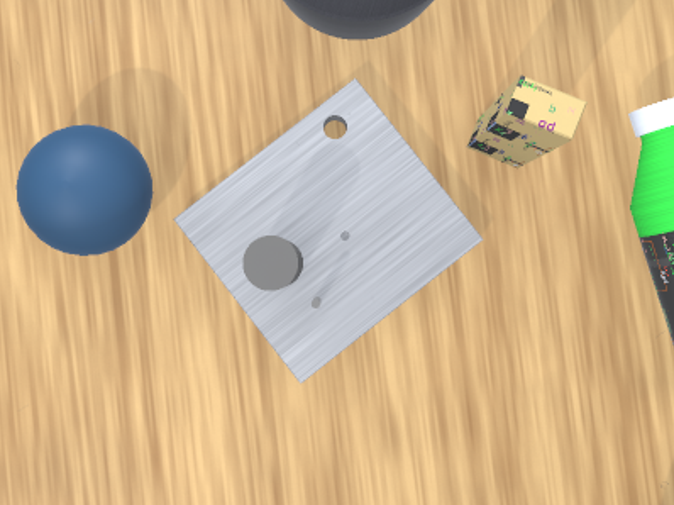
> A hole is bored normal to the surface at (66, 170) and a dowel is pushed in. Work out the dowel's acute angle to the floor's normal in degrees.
about 12 degrees
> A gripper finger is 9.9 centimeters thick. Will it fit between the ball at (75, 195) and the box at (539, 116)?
yes
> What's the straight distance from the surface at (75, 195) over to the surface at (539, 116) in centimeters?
about 21.6 centimeters
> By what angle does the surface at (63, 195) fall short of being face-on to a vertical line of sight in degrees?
about 9 degrees
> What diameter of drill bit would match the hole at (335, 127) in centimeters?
about 1.3 centimeters
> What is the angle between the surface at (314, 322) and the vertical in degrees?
about 90 degrees
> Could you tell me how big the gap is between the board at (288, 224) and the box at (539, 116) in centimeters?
about 2.7 centimeters
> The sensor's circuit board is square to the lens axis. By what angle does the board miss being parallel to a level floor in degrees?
about 1 degree
